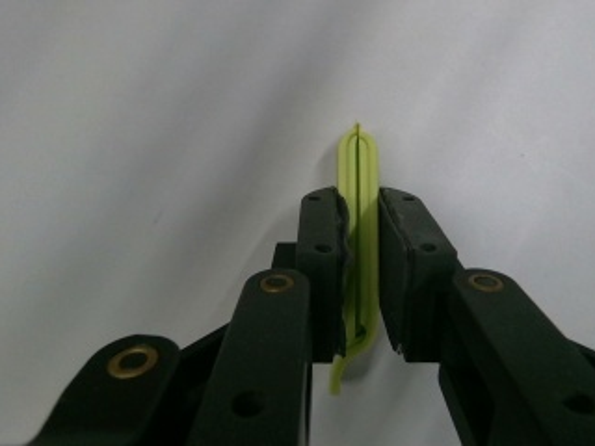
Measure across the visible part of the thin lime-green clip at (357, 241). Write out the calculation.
Real size ≈ 5.6 cm
Opposite edges: (354, 358), (361, 127)
Apparent size = sqrt((361 - 354)^2 + (358 - 127)^2) = 231 px
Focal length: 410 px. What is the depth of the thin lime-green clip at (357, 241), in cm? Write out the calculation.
Distance from the camera = focal length * real size / apparent size = 410 * 5.6 / 231 = 9.9 cm
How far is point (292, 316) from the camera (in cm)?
6.5
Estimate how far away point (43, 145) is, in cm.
11.9
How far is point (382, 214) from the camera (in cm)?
9.2
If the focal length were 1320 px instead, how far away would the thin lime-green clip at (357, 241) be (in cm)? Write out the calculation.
Distance from the camera = focal length * real size / apparent size = 1320 * 5.6 / 231 = 32.0 cm
